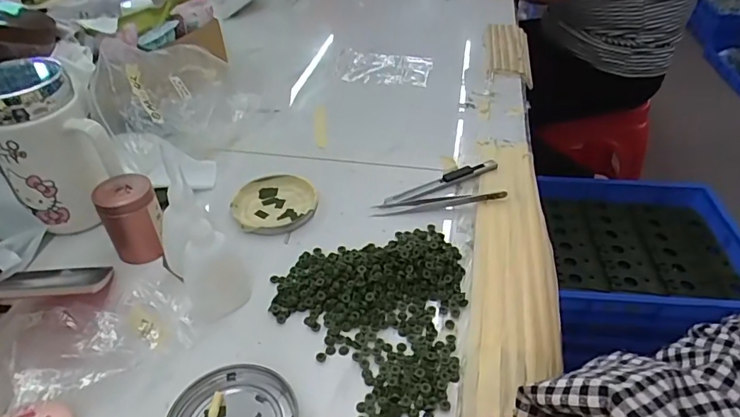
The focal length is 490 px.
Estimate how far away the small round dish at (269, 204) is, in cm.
47.2
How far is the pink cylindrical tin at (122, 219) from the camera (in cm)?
41.7
